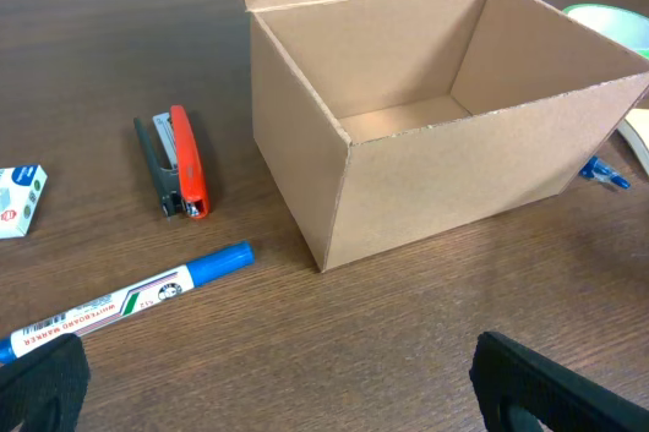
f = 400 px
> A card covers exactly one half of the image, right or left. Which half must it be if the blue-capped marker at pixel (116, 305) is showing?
right
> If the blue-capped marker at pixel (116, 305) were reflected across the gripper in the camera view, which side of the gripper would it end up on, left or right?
right
